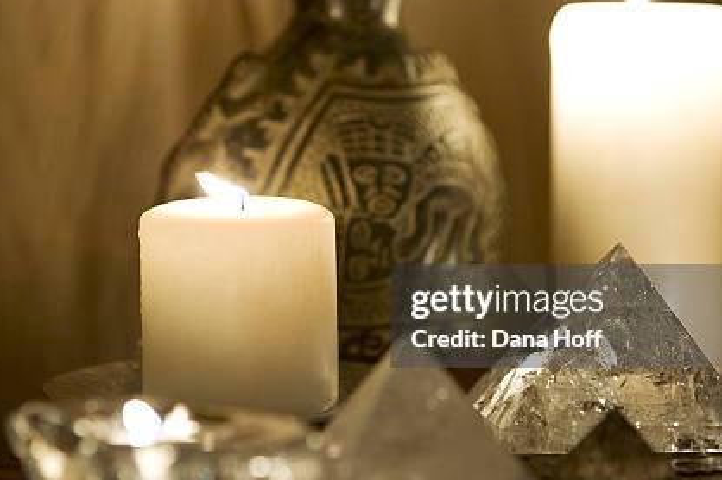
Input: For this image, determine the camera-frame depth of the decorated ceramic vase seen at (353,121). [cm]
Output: 93
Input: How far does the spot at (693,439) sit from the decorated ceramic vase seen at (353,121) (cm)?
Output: 19
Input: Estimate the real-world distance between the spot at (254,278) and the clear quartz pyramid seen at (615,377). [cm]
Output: 14
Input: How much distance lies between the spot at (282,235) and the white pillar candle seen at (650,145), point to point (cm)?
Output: 19
